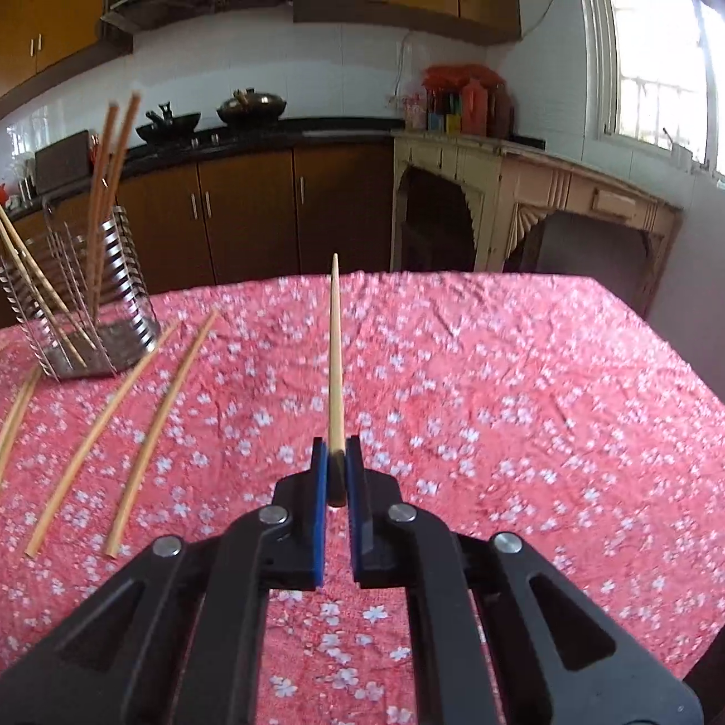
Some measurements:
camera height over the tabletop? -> It's 174 mm up.
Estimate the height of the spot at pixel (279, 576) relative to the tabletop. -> Its height is 98 mm.
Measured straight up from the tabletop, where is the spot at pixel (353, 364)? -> It's 0 mm up.
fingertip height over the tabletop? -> I'd estimate 64 mm.
